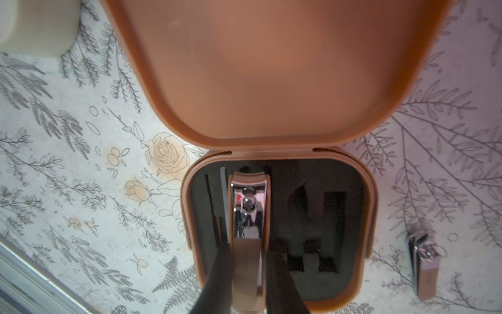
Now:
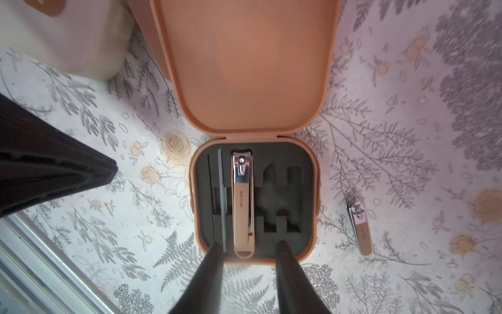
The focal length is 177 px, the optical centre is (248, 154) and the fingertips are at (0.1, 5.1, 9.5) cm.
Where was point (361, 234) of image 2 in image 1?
[426, 279]
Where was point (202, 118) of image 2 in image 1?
[195, 124]
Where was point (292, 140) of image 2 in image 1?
[336, 156]
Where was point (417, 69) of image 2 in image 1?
out of view
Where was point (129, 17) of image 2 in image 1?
out of view
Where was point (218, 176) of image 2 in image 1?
[223, 202]
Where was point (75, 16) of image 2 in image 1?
out of view
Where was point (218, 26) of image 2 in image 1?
out of view
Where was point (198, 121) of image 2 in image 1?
[189, 128]
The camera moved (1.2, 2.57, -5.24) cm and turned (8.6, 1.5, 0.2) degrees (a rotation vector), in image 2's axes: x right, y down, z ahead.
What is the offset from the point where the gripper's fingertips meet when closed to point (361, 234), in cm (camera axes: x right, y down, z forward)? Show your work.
Match in image 1: (426, 279)
Lens distortion: small
Corrected for the turn = (426, 279) rotated by (-8.6, -1.5, -0.2) degrees = (439, 319)
Disparity in y = 319 − 234 = 85 px
Pixels from centre = 319 − 154 = 165 px
Depth = (focal length × move down − pixels from centre × move ahead) ÷ disparity = (177 × 2.57 − 165 × (-5.24)) ÷ 85 = (454.89 − (-864.6)) ÷ 85 = 1319.49 ÷ 85 = 15.5 cm
Right of the camera ≈ 10.0 cm
Down from the camera ≈ 6.6 cm
Offset = (right, down, depth) − fingertips = (10.0, 6.6, 15.5) − (0.1, 5.1, 9.5) = (9.9, 1.5, 6.0) cm
If I closed now, would that point be between the fingertips? no
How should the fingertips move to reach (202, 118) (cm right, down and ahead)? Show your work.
Match in image 1: (195, 124)
Lens distortion: small
Corrected for the turn = (195, 124) rotated by (-8.6, -1.5, -0.2) degrees = (191, 151)
Disparity in y = 151 − 118 = 33 px
Pixels from centre = 151 − 154 = -3 px
Depth = (focal length × move down − pixels from centre × move ahead) ÷ disparity = (177 × 2.57 − (-3) × (-5.24)) ÷ 33 = (454.89 − 15.72) ÷ 33 = 439.17 ÷ 33 = 13.3 cm
Right of the camera ≈ -3.4 cm
Down from the camera ≈ -2.5 cm
Offset = (right, down, depth) − fingertips = (-3.4, -2.5, 13.3) − (0.1, 5.1, 9.5) = (-3.5, -7.6, 3.8) cm
If I closed now, would that point be between the fingertips? no
